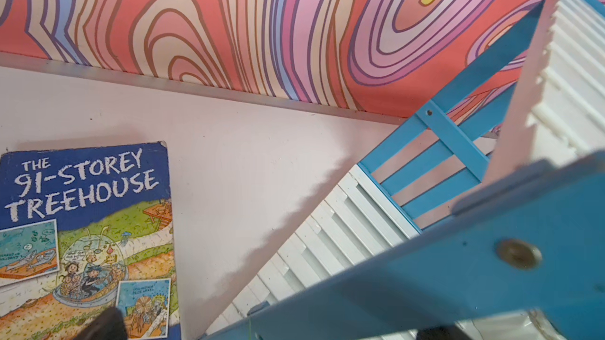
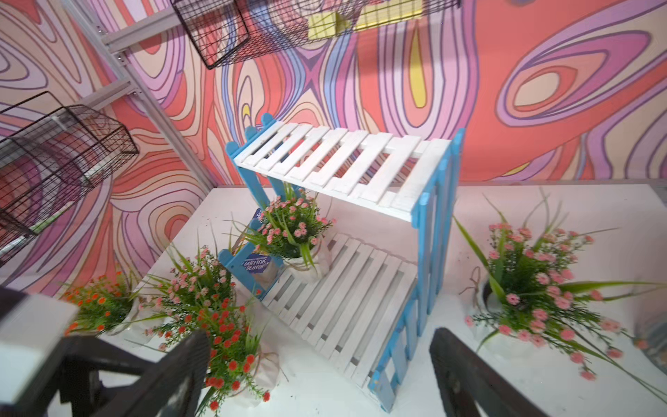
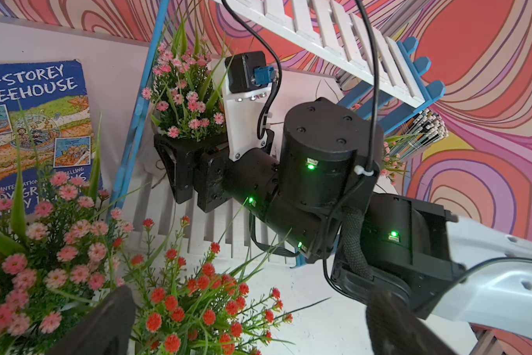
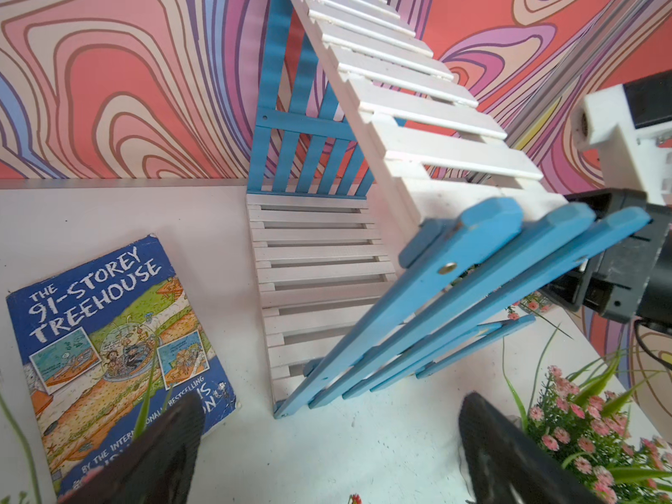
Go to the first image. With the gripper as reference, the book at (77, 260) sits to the left.
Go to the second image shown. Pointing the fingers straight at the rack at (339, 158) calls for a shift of 0.02 m right and 0.01 m up.
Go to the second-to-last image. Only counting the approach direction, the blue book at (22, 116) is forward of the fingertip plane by 0.24 m.
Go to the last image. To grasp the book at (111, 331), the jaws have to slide left.
